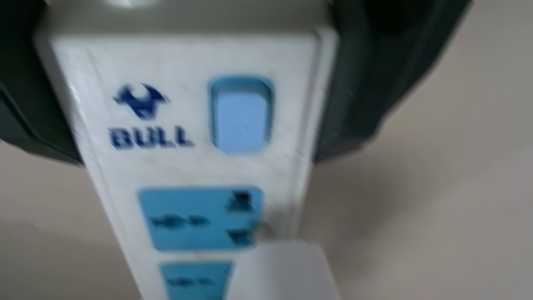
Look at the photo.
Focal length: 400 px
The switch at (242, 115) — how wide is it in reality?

about 0.012 meters

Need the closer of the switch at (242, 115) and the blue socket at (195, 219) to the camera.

the switch

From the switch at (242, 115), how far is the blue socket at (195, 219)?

about 0.049 meters

